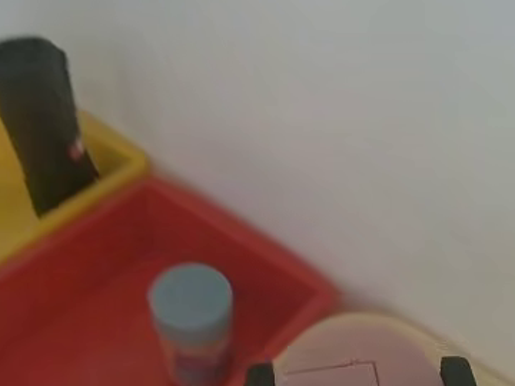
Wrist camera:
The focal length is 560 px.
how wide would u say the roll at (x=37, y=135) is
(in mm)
roughly 47mm
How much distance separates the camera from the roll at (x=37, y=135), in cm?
It's roughly 36.5cm from the lens.
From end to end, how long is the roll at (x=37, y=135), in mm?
It measures roughly 109mm.
